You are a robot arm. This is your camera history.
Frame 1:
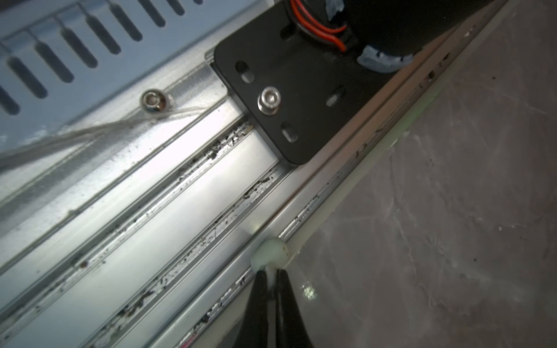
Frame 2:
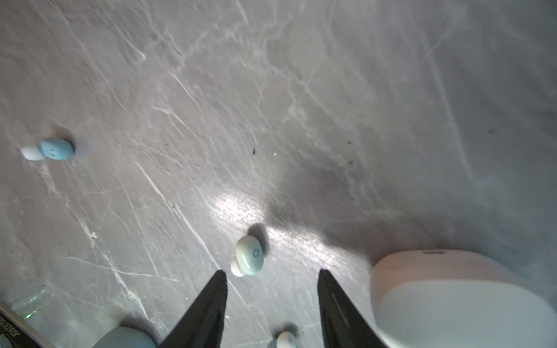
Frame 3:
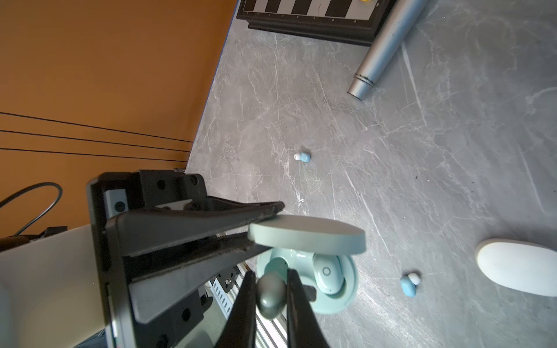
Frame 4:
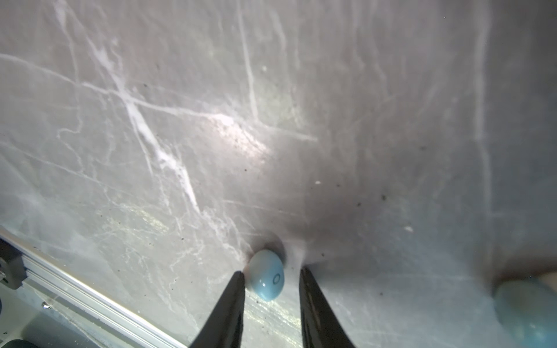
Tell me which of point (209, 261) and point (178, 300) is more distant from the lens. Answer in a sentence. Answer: Point (178, 300) is the more distant one.
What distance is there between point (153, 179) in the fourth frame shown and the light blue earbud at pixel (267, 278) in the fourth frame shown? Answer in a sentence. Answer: I'd say 67 mm.
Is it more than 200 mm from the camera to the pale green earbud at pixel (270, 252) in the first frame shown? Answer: No
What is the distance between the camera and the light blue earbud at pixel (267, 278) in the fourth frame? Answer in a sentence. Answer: That's 86 mm.
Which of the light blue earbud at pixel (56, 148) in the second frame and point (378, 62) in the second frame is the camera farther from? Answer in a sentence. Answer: The more distant is the light blue earbud at pixel (56, 148) in the second frame.
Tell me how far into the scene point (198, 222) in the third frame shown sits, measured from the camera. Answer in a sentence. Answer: I'd estimate 96 mm.
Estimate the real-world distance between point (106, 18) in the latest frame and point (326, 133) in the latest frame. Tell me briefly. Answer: 78 mm
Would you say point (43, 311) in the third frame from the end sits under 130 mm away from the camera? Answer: No
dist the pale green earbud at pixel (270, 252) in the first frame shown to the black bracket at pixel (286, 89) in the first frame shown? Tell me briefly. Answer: Best guess: 78 mm.
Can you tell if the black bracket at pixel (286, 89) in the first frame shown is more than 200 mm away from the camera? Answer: No
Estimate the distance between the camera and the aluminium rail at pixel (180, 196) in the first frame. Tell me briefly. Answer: Around 94 mm.
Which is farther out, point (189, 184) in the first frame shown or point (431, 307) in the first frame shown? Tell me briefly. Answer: Point (431, 307) in the first frame shown, I'd say.
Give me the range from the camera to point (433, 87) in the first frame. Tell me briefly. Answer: Around 142 mm.
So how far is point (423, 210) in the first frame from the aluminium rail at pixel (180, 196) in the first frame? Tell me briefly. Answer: Around 152 mm.
